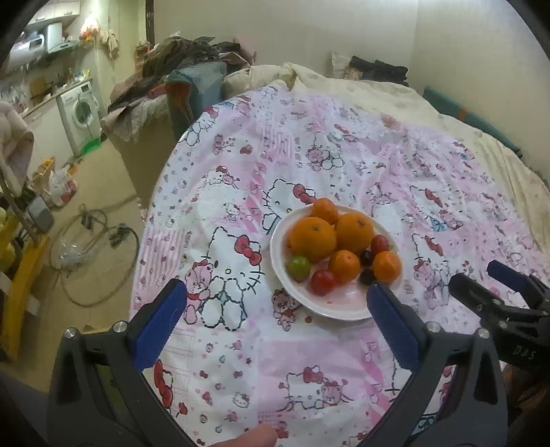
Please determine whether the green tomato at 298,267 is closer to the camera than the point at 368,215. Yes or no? yes
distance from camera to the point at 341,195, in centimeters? Looks like 37.8 cm.
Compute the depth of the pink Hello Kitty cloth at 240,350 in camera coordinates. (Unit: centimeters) About 19.1 cm from the camera.
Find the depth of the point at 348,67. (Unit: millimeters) The camera is 1187 mm from the point at 348,67.
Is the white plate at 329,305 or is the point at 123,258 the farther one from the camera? The point at 123,258, it's more distant.
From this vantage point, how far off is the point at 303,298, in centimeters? 23.0 cm from the camera.
